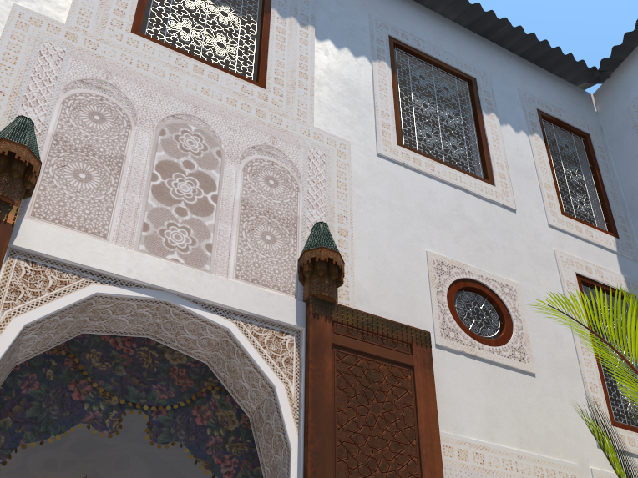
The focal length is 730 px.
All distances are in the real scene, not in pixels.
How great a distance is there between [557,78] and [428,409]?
3.41 meters

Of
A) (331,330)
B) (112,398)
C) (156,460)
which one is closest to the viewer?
(112,398)

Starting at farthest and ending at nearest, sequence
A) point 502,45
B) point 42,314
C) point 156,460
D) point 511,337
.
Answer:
1. point 502,45
2. point 156,460
3. point 511,337
4. point 42,314

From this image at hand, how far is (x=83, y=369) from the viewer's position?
107 inches

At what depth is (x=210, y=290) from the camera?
2.81 metres

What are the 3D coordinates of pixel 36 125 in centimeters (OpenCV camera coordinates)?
(-106, -41, 296)

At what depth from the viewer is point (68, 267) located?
2.61 metres

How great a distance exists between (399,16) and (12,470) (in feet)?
12.0

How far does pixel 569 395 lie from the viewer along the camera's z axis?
339 centimetres

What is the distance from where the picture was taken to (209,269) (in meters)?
2.89

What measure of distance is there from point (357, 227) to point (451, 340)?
0.68 meters

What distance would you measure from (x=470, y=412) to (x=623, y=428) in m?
0.95

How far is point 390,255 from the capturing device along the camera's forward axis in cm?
343

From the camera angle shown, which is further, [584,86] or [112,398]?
[584,86]

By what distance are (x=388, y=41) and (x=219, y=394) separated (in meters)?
2.61

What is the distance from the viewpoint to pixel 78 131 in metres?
3.04

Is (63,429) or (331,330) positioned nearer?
(63,429)

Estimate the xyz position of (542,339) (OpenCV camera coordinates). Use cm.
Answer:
(111, 49, 356)

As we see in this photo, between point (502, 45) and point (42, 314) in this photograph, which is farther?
point (502, 45)

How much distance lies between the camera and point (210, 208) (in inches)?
122

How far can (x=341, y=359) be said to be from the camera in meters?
2.82

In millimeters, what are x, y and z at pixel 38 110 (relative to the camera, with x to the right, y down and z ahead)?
(-1069, -475, 3017)

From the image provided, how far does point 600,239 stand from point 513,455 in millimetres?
1877
